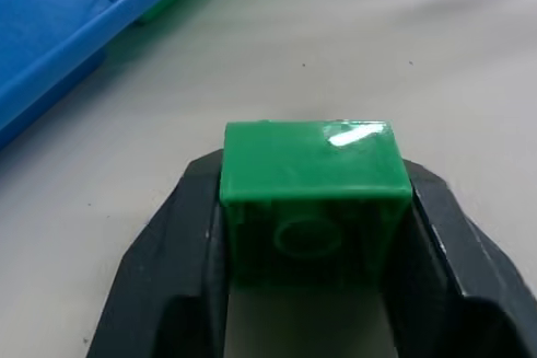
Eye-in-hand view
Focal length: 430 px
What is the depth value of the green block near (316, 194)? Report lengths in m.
0.071 meters
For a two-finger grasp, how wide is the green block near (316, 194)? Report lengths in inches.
1.2 inches
